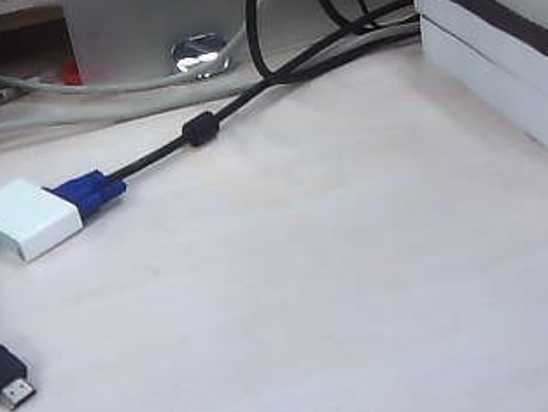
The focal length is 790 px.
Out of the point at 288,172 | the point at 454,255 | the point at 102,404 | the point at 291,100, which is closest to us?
the point at 102,404

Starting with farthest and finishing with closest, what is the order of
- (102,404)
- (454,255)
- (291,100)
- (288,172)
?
(291,100), (288,172), (454,255), (102,404)

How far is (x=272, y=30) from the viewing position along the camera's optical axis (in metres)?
0.569

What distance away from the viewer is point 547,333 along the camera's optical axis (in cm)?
32.5

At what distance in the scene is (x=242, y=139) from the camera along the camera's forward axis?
1.612 feet

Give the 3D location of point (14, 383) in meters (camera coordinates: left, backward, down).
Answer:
(0.107, -0.316, 0.073)

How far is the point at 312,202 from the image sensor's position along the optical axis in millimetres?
423

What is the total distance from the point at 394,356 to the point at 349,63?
294 mm

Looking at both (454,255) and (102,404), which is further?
(454,255)

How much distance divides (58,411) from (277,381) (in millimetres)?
89

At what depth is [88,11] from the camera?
53.5cm

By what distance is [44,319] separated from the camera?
35.9 cm

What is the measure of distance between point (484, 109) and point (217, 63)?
0.181 metres

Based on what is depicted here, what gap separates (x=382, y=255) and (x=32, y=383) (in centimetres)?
17.1

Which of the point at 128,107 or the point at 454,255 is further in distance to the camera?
the point at 128,107

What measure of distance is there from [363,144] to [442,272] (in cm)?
12.8

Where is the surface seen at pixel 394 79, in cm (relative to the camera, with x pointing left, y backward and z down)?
(-7.7, -53.9, -8.1)

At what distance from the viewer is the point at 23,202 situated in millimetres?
424

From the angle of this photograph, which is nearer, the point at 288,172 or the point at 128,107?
the point at 288,172

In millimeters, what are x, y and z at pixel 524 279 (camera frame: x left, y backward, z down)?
(-107, -356, 32)

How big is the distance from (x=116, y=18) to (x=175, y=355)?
290mm

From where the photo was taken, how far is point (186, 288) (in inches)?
14.56

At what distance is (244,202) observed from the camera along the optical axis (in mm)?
430
